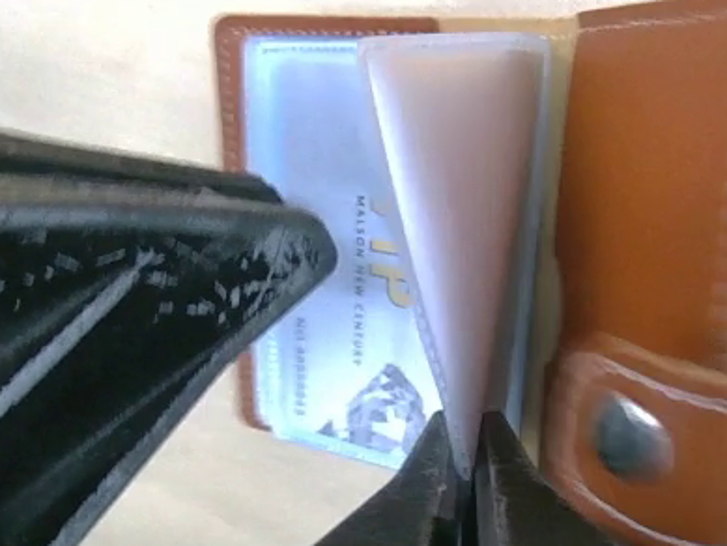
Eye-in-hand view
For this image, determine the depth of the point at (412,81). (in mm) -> Depth: 107 millimeters.
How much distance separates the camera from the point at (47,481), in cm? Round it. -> Around 13 centimeters.
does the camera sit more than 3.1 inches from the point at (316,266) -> Yes
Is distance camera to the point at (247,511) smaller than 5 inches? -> No
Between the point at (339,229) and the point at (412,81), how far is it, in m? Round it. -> Straight line: 0.08 meters.
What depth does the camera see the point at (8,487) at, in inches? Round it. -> I'd estimate 5 inches.
